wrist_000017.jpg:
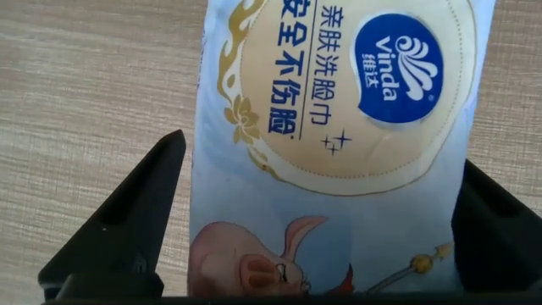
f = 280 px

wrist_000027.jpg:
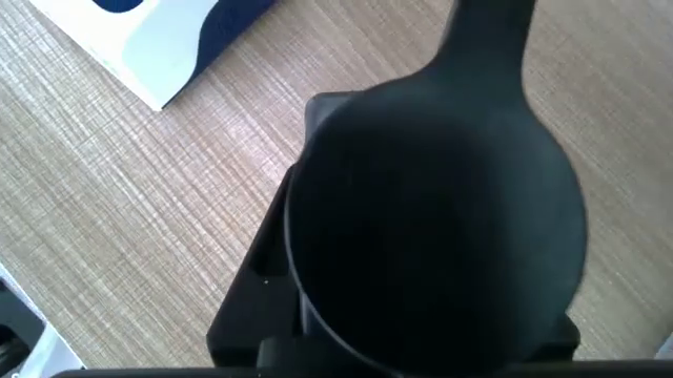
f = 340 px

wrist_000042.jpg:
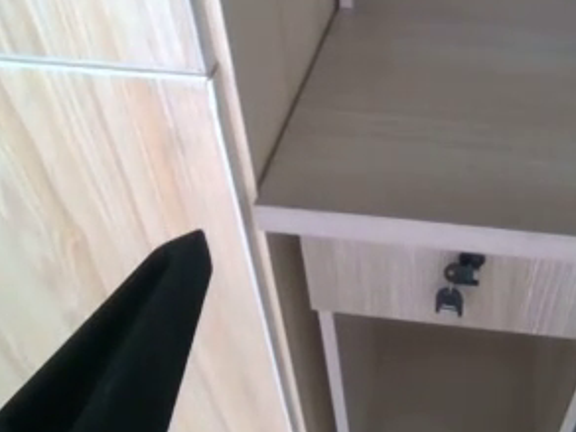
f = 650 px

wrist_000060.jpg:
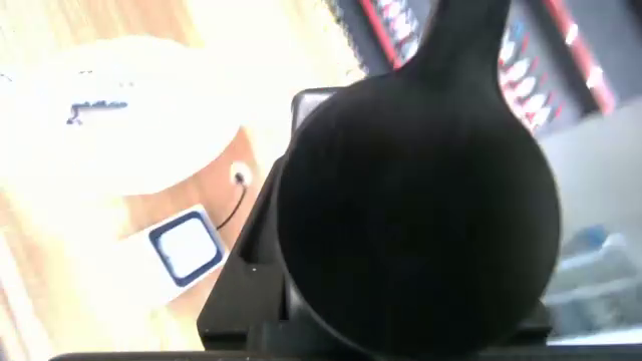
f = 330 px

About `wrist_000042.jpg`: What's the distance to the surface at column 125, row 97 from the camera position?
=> 18.3 inches
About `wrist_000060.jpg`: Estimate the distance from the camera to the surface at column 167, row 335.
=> 16.5 inches
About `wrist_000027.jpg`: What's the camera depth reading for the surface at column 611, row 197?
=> 7.3 inches
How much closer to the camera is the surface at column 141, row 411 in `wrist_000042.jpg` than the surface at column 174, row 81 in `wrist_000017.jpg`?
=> 2.7 inches
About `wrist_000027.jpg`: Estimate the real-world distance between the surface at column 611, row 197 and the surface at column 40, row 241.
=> 11.7 inches
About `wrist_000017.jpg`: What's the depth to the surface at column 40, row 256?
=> 7.4 inches
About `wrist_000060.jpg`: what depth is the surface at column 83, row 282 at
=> 14.2 inches
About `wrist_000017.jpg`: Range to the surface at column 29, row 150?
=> 7.5 inches
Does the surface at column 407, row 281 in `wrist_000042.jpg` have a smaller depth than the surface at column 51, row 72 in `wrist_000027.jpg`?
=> no
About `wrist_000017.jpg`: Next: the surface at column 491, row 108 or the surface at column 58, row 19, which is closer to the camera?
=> the surface at column 491, row 108
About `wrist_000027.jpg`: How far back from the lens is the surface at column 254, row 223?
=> 6.9 inches
